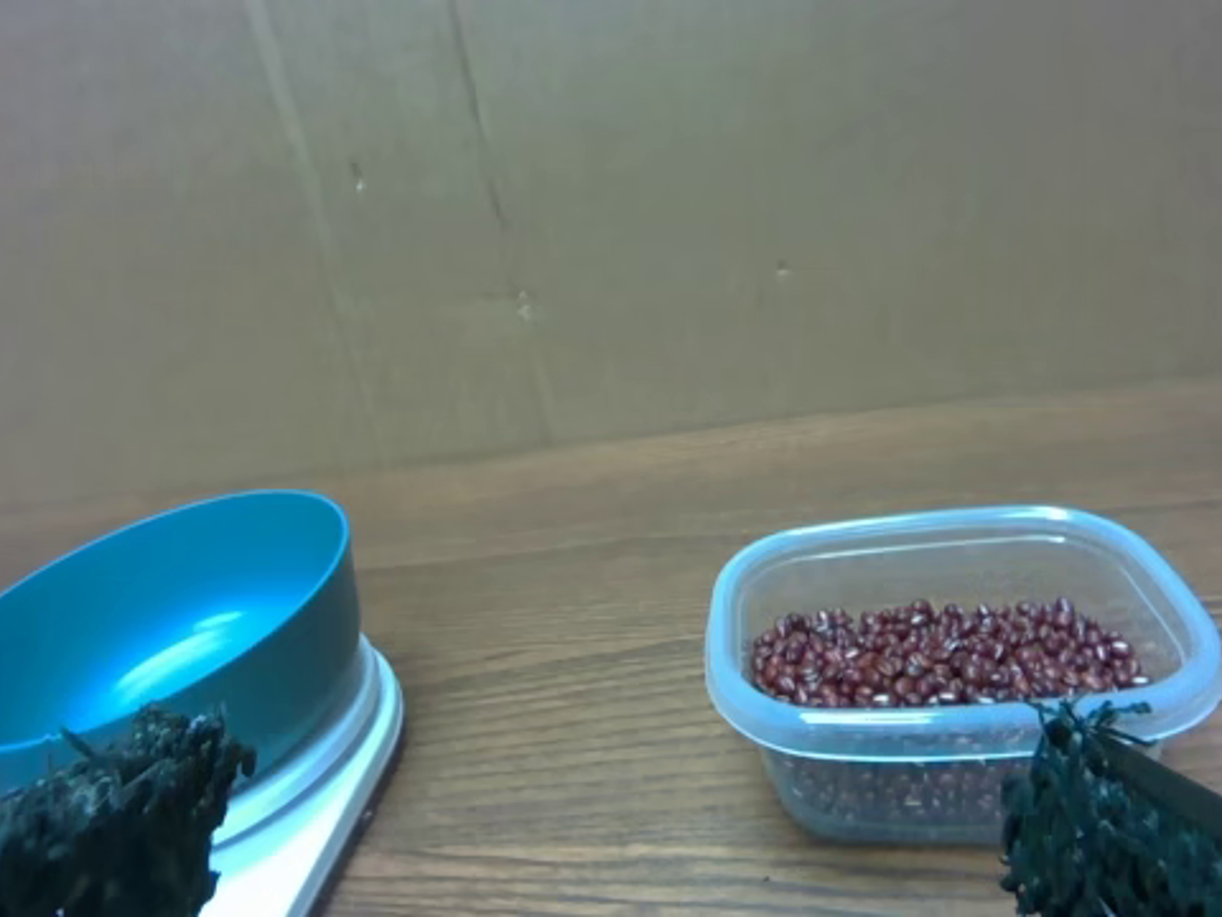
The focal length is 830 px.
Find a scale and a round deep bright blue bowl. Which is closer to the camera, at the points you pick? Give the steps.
Scale: pixel (296, 816), depth ~ 31.9 cm
Round deep bright blue bowl: pixel (194, 615), depth ~ 41.0 cm
Depths: 31.9 < 41.0
Closer: scale
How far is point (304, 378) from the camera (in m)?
0.668
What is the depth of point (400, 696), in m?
0.387
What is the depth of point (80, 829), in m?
0.070
